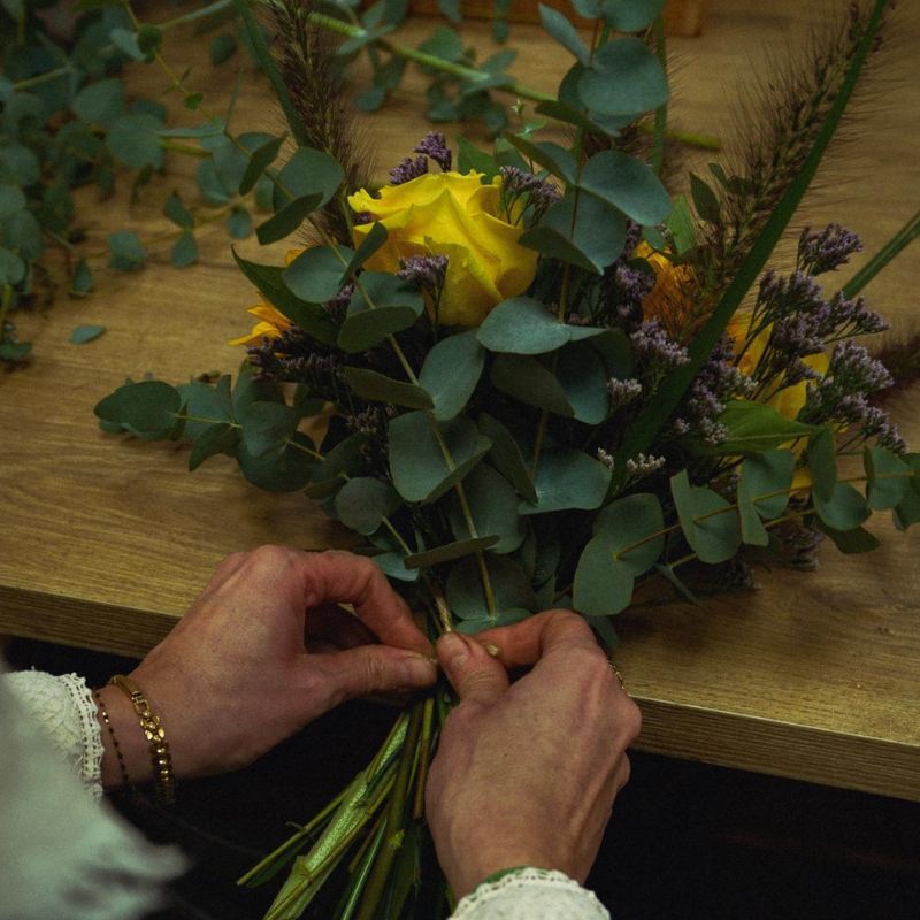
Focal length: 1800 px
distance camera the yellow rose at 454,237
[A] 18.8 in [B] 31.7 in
[B] 31.7 in
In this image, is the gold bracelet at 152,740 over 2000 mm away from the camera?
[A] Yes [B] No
[B] No
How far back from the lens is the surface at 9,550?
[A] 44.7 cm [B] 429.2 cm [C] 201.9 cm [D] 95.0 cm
[D] 95.0 cm
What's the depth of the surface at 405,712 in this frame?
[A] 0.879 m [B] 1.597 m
[A] 0.879 m
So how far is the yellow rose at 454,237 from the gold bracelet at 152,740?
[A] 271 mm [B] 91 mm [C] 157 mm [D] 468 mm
[A] 271 mm
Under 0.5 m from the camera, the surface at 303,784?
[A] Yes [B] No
[B] No
